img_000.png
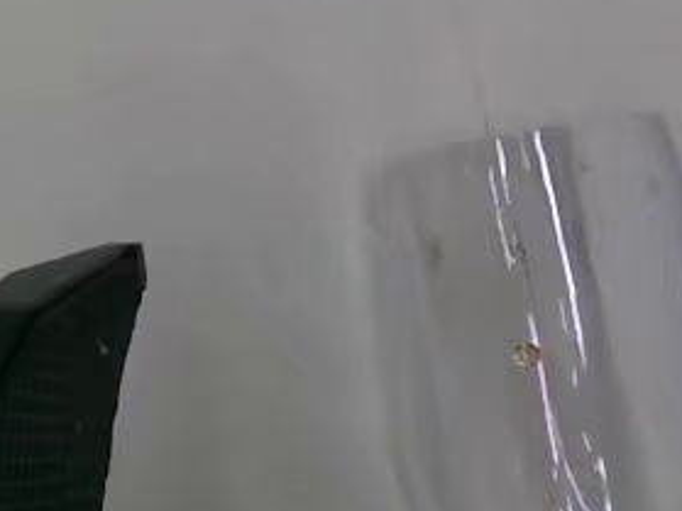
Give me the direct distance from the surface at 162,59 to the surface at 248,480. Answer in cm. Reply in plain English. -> Looks like 8.8 cm.
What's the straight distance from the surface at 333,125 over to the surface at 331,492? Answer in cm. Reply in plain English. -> My estimate is 7.9 cm.
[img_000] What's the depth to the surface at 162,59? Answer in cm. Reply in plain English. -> I'd estimate 19.8 cm.
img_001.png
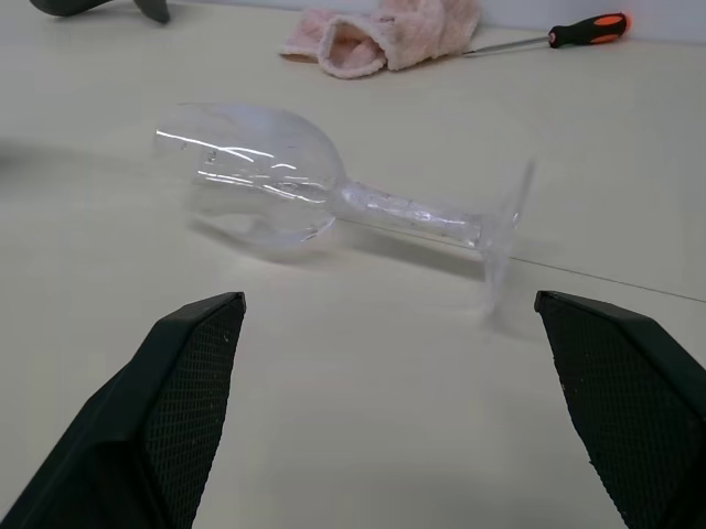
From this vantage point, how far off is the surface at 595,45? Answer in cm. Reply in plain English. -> Maybe 47.9 cm.
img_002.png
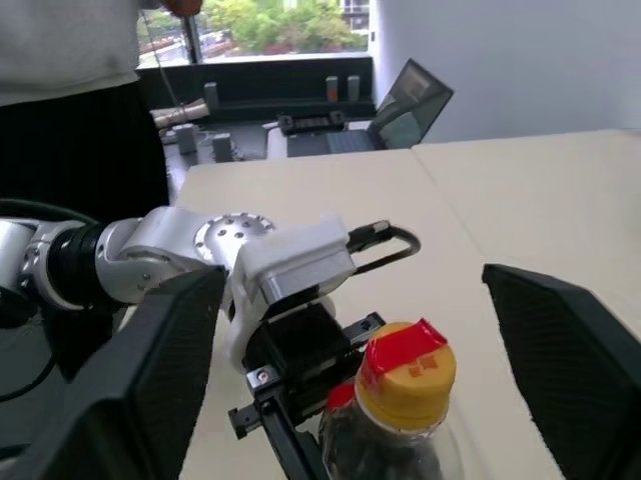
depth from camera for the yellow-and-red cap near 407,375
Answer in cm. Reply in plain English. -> Close to 12.1 cm.
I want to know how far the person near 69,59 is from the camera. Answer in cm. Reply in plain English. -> Maybe 58.1 cm.
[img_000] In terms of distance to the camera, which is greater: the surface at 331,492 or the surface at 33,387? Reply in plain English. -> I think the surface at 331,492.
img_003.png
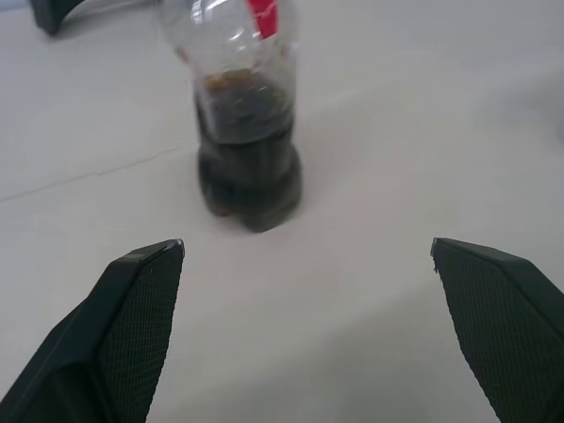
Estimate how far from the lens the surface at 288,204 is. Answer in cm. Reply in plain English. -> The depth is 21.0 cm.
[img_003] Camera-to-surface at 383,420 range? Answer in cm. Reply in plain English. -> Somewhere near 10.7 cm.
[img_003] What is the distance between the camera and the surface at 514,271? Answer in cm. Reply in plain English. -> About 7.3 cm.
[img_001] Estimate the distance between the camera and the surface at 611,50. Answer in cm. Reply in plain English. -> I'd say 46.7 cm.
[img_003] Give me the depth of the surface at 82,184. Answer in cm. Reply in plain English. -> It's roughly 23.5 cm from the lens.
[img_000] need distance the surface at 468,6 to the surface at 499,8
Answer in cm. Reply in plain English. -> Estimated: 0.9 cm.
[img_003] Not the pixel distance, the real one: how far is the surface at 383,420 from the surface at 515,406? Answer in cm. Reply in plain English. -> Straight line: 4.9 cm.
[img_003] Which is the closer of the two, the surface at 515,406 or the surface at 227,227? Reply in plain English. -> The surface at 515,406 is closer.
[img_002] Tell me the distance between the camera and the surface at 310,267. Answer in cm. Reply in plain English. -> Its depth is about 16.2 cm.
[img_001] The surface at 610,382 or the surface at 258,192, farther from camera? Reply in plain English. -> The surface at 258,192.
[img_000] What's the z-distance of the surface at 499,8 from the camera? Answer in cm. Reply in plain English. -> 23.4 cm or so.
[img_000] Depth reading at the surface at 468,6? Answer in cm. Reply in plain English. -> 23.0 cm, roughly.
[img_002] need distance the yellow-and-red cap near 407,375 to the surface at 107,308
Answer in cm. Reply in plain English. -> That's roughly 25.6 cm.
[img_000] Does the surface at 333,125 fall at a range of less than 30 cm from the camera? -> yes
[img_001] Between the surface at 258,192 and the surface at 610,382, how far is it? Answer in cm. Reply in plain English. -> My estimate is 20.1 cm.
